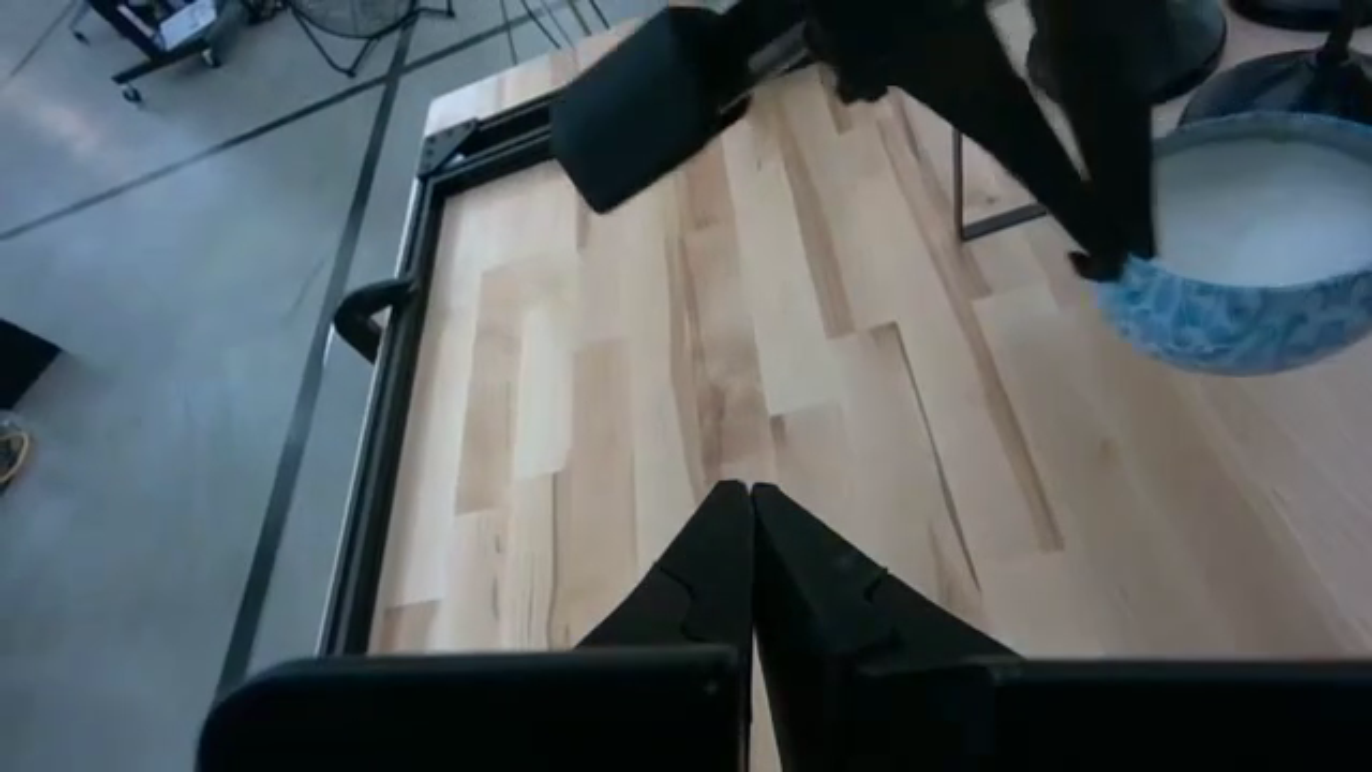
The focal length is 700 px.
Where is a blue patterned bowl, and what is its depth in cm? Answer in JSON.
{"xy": [1246, 303], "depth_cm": 14.3}
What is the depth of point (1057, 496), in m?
0.343
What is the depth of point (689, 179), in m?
0.561
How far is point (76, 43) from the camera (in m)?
4.089
